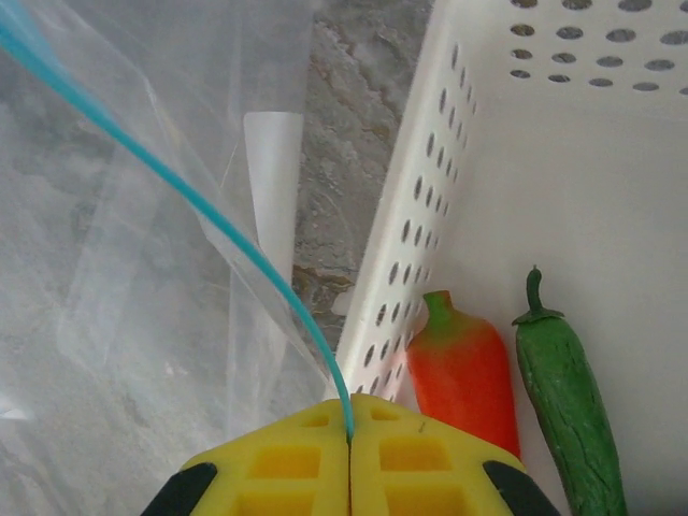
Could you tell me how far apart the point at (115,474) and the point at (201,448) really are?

77 mm

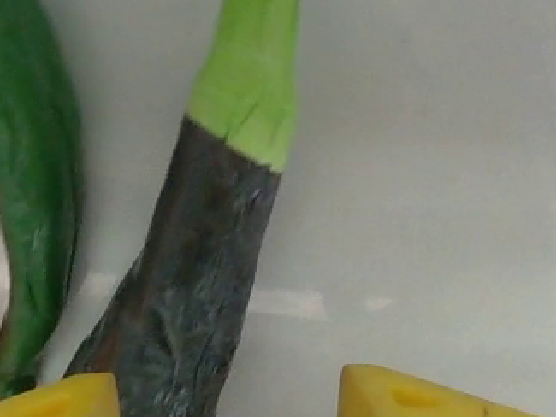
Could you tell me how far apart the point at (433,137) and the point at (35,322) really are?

90 mm

